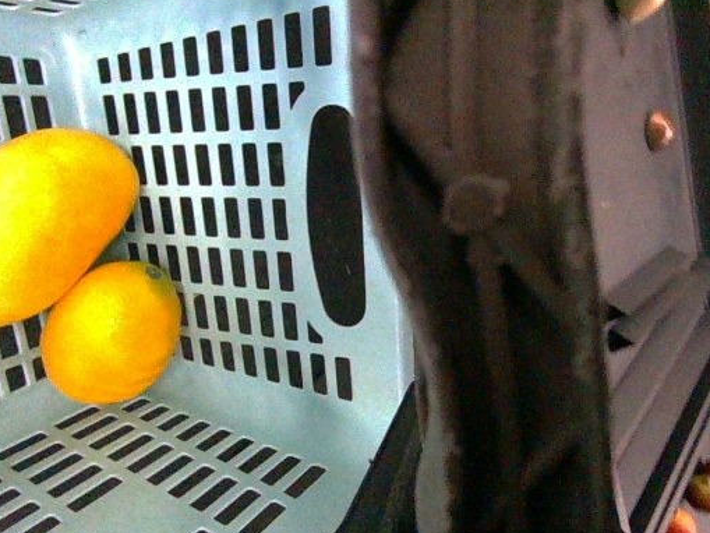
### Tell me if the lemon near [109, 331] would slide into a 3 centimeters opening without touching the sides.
no

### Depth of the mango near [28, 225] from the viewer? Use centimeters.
Close to 24.7 centimeters.

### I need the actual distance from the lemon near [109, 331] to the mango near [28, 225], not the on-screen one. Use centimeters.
Looks like 6.4 centimeters.

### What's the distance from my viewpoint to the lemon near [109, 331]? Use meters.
About 0.282 meters.

